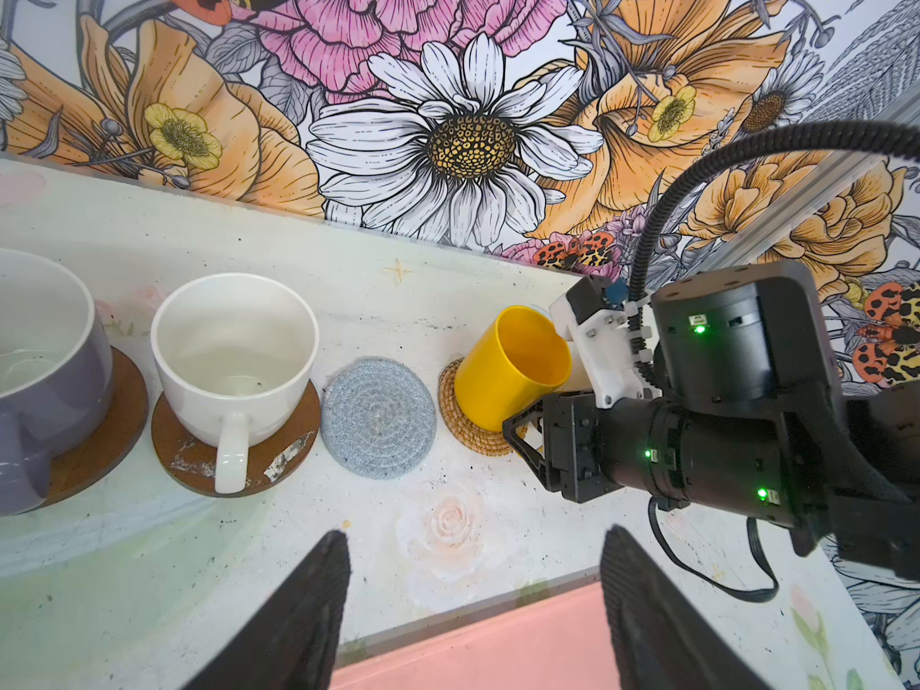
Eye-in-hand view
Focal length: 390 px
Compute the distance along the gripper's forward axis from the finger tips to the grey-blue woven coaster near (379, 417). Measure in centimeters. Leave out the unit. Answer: 22
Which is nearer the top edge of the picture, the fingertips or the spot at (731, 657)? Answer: The fingertips
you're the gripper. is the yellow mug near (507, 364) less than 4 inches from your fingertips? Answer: No
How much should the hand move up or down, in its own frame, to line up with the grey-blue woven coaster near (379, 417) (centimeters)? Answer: down 13
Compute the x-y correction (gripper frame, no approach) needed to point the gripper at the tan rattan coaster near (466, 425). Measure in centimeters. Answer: left 1; down 16
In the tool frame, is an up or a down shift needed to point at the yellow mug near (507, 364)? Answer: down
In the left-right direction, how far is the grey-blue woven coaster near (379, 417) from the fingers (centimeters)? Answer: left 8
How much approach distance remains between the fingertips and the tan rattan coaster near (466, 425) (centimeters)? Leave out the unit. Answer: 25
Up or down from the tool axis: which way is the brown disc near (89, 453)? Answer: down
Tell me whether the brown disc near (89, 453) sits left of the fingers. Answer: Yes
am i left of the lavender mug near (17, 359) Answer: No
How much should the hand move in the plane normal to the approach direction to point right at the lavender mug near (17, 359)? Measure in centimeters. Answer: left 29; down 4
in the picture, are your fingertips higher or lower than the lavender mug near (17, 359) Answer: Lower
